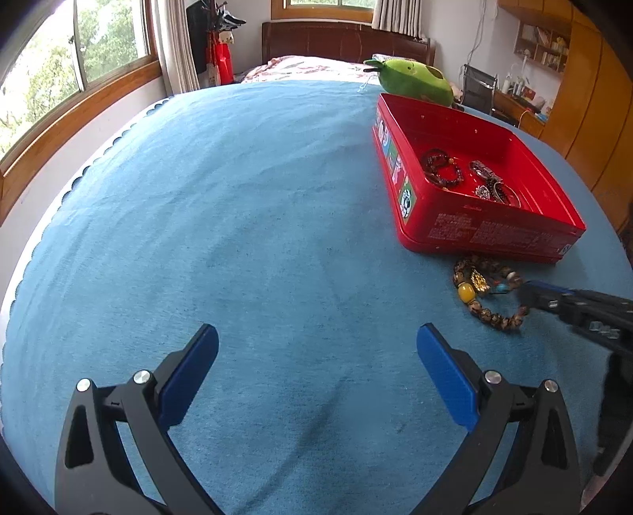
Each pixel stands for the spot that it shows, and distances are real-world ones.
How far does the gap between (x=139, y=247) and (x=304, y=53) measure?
266.9cm

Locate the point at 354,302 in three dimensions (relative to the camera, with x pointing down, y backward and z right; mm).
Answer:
(30, -174, 27)

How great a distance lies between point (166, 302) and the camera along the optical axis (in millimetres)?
166

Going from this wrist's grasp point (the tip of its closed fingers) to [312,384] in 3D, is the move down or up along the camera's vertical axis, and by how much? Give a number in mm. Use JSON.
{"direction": "down", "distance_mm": 44}

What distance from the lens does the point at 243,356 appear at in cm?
14.8

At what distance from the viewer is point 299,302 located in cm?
17.2

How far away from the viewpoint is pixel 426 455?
112 millimetres

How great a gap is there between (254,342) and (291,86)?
0.575 meters

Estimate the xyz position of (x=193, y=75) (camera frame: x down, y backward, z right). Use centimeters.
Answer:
(-142.9, -128.8, -96.1)

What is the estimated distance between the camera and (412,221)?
18.4 centimetres

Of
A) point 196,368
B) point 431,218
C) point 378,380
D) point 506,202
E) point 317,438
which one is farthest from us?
point 506,202

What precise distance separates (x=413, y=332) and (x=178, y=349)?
0.170 meters

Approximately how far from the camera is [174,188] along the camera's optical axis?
0.244 metres

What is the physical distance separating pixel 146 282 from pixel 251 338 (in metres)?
0.112

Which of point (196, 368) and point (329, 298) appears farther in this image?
point (329, 298)

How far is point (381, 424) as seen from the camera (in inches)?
4.97

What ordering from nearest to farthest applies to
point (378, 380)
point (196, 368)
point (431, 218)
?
point (196, 368) < point (378, 380) < point (431, 218)

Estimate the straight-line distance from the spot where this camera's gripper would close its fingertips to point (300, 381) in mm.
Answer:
44

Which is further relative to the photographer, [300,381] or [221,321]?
[221,321]

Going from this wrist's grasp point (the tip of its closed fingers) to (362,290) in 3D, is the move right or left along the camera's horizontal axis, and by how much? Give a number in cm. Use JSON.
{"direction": "right", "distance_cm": 3.4}

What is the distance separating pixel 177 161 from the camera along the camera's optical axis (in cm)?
28.0

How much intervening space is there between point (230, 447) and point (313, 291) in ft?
0.415

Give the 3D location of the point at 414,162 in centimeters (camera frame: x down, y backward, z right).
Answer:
(-7.8, -17.2, 7.7)

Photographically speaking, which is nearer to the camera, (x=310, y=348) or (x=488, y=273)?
(x=310, y=348)

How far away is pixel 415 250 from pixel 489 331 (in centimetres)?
9.9

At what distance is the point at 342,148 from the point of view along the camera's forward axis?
29.3cm

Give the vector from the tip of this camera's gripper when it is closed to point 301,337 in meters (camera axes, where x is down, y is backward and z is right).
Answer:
(0.017, -0.027, -0.011)
